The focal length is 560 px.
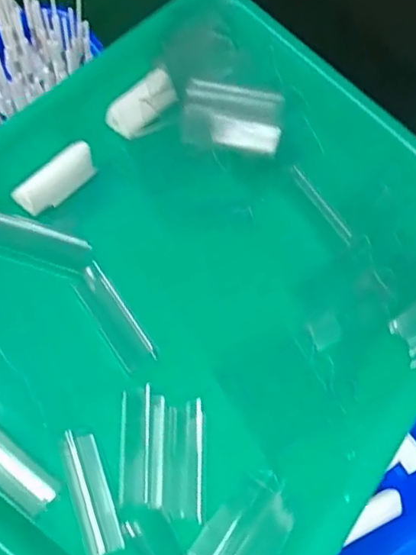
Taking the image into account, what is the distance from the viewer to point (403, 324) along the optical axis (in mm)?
308

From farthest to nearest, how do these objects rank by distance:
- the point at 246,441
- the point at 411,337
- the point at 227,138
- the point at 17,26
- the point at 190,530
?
the point at 17,26 → the point at 227,138 → the point at 411,337 → the point at 246,441 → the point at 190,530

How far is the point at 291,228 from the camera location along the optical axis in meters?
0.331

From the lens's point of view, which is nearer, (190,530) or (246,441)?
(190,530)

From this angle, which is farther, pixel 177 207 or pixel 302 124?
pixel 302 124

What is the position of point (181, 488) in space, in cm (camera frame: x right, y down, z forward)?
(-1.2, 9.7, 24.6)

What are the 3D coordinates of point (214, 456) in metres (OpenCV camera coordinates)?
(0.004, 0.087, 0.263)

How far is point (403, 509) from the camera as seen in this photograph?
351mm

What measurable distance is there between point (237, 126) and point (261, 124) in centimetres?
1.4

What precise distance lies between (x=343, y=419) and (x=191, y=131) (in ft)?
0.579

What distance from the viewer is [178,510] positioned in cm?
24.0

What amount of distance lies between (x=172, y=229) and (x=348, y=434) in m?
0.146

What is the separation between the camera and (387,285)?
1.052 ft

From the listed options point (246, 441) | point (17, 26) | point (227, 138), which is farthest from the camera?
point (17, 26)

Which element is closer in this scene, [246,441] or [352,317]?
[246,441]

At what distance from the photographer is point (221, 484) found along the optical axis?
0.252m

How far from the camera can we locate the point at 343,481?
245 millimetres

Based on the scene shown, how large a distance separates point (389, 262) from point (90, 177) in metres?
0.173

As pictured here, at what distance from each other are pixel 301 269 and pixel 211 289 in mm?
51

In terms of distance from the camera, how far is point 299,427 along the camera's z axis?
269mm

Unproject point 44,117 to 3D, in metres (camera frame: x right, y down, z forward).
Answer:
(-0.086, -0.081, 0.312)

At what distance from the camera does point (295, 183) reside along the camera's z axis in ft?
1.124

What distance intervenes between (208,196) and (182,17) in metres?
0.105
